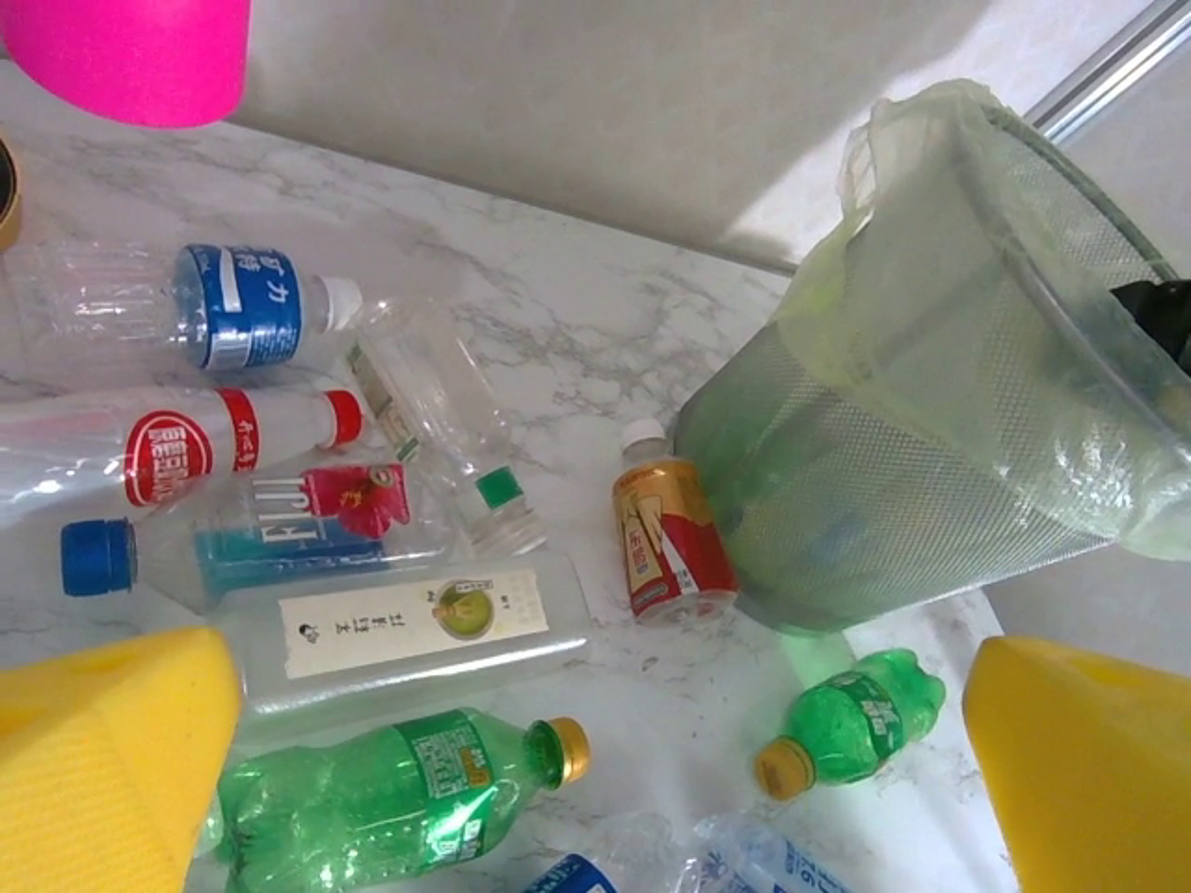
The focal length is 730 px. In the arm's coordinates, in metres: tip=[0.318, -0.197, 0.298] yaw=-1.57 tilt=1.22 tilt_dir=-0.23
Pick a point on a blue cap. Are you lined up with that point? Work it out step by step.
Blue cap: pixel (95, 559)
Going straight down, the gripper lands at: (250, 861)
Error right in the picture: about -0.086 m
Error up in the picture: about 0.100 m
Picture right, in the arm's axes = (cos(yaw), sin(yaw)) = (cos(-1.57), sin(-1.57)) = (0.001, -1.000)
Picture up, in the arm's axes = (-sin(yaw), cos(yaw)) = (1.000, 0.001)
Move = error right * picture right + error up * picture up = -0.086 * (0.001, -1.000) + 0.100 * (1.000, 0.001) = (0.100, 0.086) m
New position = tip + move = (0.318, -0.197) + (0.100, 0.086) = (0.418, -0.111) m
Distance to move = sqrt(0.100^2 + 0.086^2) = 0.132 m
Lined up (within 0.02 m)? 0.132 >= 0.02, so no
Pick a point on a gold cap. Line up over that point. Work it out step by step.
Gold cap: pixel (572, 748)
Going straight down, the gripper lands at: (250, 861)
Error right in the picture: about 0.132 m
Error up in the picture: about 0.058 m
Picture right, in the arm's axes = (cos(yaw), sin(yaw)) = (cos(-1.57), sin(-1.57)) = (0.001, -1.000)
Picture up, in the arm's axes = (-sin(yaw), cos(yaw)) = (1.000, 0.001)
Move = error right * picture right + error up * picture up = 0.132 * (0.001, -1.000) + 0.058 * (1.000, 0.001) = (0.058, -0.132) m
New position = tip + move = (0.318, -0.197) + (0.058, -0.132) = (0.376, -0.329) m
Distance to move = sqrt(0.058^2 + (-0.132)^2) = 0.144 m
Already lined up (within 0.02 m)? 0.144 >= 0.02, so no
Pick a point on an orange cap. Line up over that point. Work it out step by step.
Orange cap: pixel (784, 769)
Going straight down, the gripper lands at: (250, 861)
Error right in the picture: about 0.280 m
Error up in the picture: about 0.069 m
Picture right, in the arm's axes = (cos(yaw), sin(yaw)) = (cos(-1.57), sin(-1.57)) = (0.001, -1.000)
Picture up, in the arm's axes = (-sin(yaw), cos(yaw)) = (1.000, 0.001)
Move = error right * picture right + error up * picture up = 0.280 * (0.001, -1.000) + 0.069 * (1.000, 0.001) = (0.069, -0.280) m
New position = tip + move = (0.318, -0.197) + (0.069, -0.280) = (0.387, -0.477) m
Distance to move = sqrt(0.069^2 + (-0.280)^2) = 0.288 m
Already lined up (within 0.02 m)? 0.288 >= 0.02, so no
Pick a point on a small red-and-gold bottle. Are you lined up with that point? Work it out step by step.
Small red-and-gold bottle: pixel (661, 540)
Going straight down, the gripper lands at: (250, 861)
Error right in the picture: about 0.186 m
Error up in the picture: about 0.184 m
Picture right, in the arm's axes = (cos(yaw), sin(yaw)) = (cos(-1.57), sin(-1.57)) = (0.001, -1.000)
Picture up, in the arm's axes = (-sin(yaw), cos(yaw)) = (1.000, 0.001)
Move = error right * picture right + error up * picture up = 0.186 * (0.001, -1.000) + 0.184 * (1.000, 0.001) = (0.184, -0.186) m
New position = tip + move = (0.318, -0.197) + (0.184, -0.186) = (0.502, -0.383) m
Distance to move = sqrt(0.184^2 + (-0.186)^2) = 0.262 m
Lined up (within 0.02 m)? 0.262 >= 0.02, so no
